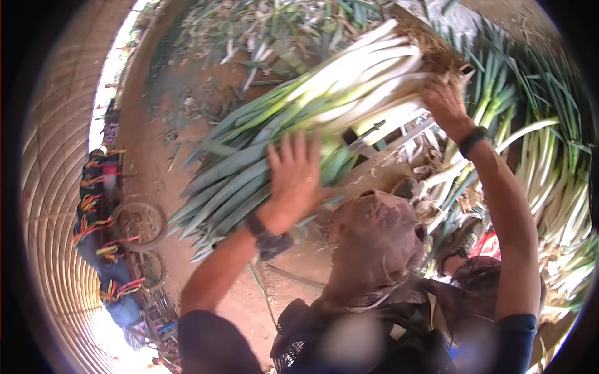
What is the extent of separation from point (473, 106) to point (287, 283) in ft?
3.759

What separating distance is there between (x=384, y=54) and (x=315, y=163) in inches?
14.38

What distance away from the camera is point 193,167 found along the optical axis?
1.184 m

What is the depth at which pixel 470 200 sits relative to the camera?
52.1 cm

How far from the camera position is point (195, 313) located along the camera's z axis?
14.69 inches

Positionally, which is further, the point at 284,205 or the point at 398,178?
the point at 398,178

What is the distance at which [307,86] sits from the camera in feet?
1.376

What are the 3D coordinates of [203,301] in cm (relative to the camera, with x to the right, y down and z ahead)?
(-16.7, 17.1, 22.2)

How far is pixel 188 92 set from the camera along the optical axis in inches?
46.12

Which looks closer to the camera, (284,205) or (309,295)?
(284,205)

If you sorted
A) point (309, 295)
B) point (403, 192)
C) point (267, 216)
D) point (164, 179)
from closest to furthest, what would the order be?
point (267, 216), point (403, 192), point (309, 295), point (164, 179)

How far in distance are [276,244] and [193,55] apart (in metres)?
1.902

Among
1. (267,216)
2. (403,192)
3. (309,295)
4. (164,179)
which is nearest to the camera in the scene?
(267,216)

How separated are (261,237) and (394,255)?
0.192 metres

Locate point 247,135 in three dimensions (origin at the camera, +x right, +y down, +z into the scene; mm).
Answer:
(-157, -134, 434)

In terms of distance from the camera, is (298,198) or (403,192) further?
(403,192)

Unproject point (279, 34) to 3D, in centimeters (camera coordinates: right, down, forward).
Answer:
(-17.8, -83.3, 76.4)

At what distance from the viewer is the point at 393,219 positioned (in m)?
0.231

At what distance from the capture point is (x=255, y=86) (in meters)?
0.903

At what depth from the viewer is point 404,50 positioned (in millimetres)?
362

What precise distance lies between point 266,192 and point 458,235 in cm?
69.0

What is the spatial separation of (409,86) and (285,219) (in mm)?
413

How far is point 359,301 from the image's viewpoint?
33.4 centimetres
